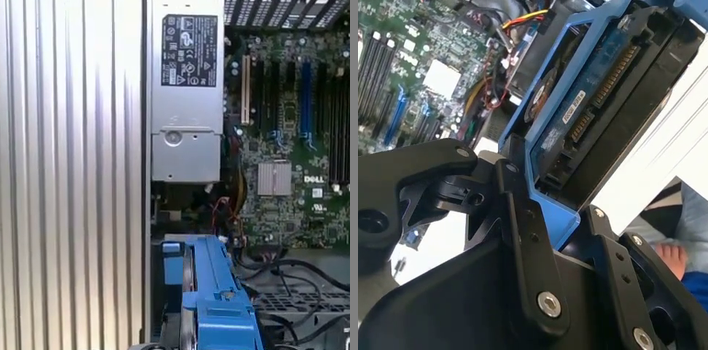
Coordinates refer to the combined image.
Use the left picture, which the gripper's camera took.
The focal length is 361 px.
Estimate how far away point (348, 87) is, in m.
0.467
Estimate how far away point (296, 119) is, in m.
0.471
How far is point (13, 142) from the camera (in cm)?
49.5
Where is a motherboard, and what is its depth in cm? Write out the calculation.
Pixel: (331, 130)
Edge pixels: (343, 32), (343, 248)
Span in pixels = 248 − 32 = 216 px
Physical span ≈ 28.3 cm
Depth = focal length × physical span ÷ span in pixels = 361 × 28.3 ÷ 216 = 47.3 cm
